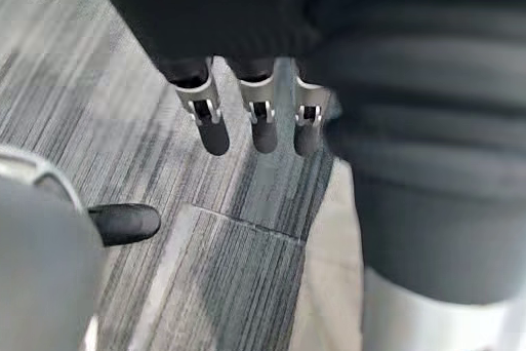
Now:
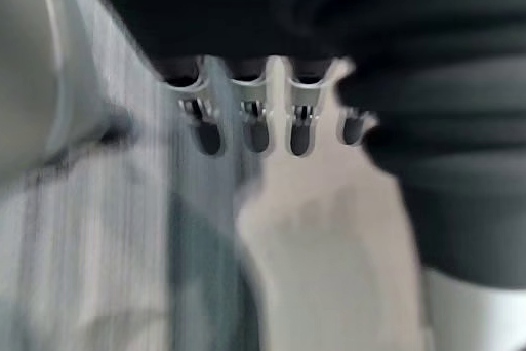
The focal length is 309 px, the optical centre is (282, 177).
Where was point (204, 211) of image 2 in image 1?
[275, 181]
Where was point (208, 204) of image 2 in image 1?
[280, 176]
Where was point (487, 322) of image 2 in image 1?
on the gripper
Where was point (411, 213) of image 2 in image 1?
on the gripper
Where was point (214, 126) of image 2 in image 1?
on the gripper
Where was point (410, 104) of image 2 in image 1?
on the gripper
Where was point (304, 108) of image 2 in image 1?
on the gripper
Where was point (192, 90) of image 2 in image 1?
on the gripper
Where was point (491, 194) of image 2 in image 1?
on the gripper
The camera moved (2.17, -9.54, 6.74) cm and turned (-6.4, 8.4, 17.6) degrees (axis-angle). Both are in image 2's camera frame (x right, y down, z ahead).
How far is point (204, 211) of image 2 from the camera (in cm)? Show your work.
In image 1: (275, 181)
Lens distortion: small
Without the rotation = (275, 181) rotated by (6.4, -8.4, -17.6) degrees = (226, 156)
Disparity in y = 156 - 211 = -55 px
Pixels from centre = 156 - 177 = -21 px
Depth = (focal length * move down - pixels from centre * move ahead) / disparity = (309 * (-9.54) - (-21) * 6.74) / (-55) = (-2947.86 - (-141.54)) / (-55) = -2806.32 / (-55) = 51.0 cm
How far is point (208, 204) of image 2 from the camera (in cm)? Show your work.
In image 1: (280, 176)
Lens distortion: small
Without the rotation = (280, 176) rotated by (6.4, -8.4, -17.6) degrees = (229, 149)
Disparity in y = 149 - 204 = -55 px
Pixels from centre = 149 - 177 = -28 px
Depth = (focal length * move down - pixels from centre * move ahead) / disparity = (309 * (-9.54) - (-28) * 6.74) / (-55) = (-2947.86 - (-188.72)) / (-55) = -2759.14 / (-55) = 50.2 cm
